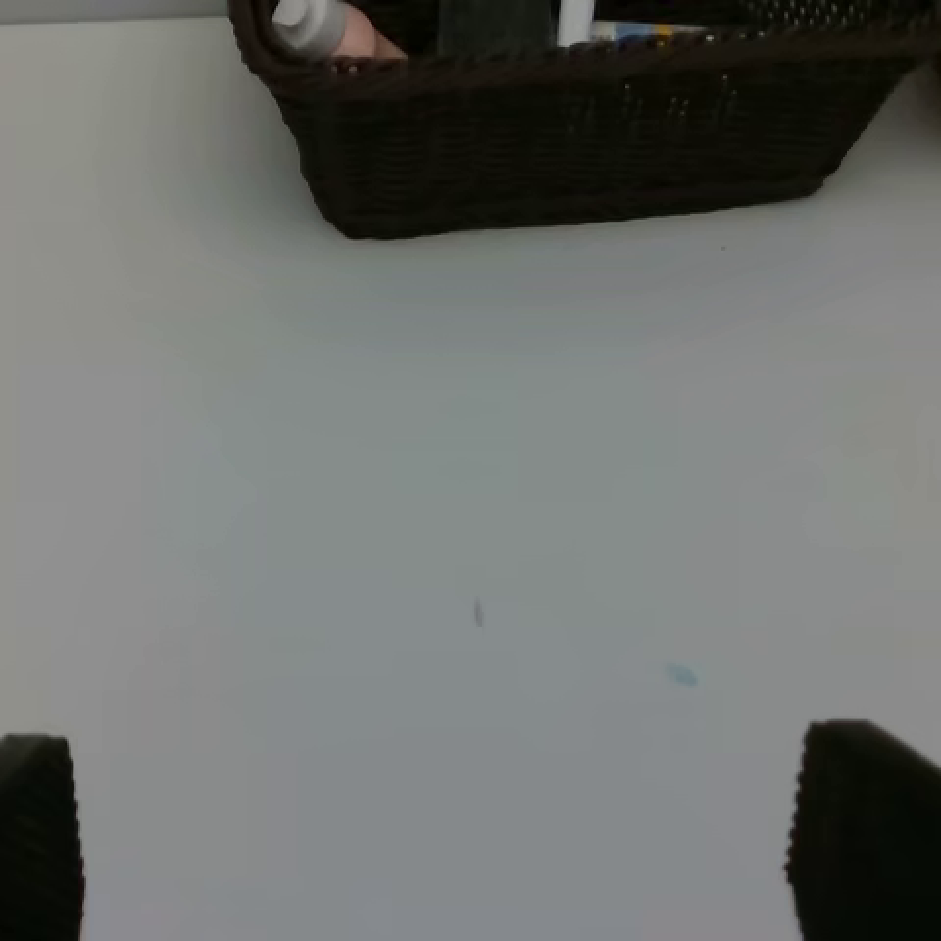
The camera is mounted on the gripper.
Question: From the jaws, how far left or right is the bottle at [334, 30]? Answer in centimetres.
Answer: 2.6 cm to the left.

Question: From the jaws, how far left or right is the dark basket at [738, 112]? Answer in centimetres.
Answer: 12.7 cm to the right.

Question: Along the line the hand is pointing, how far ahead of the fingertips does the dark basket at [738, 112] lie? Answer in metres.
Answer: 0.374 m.

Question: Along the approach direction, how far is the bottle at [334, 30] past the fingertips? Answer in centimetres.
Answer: 34.9 cm.

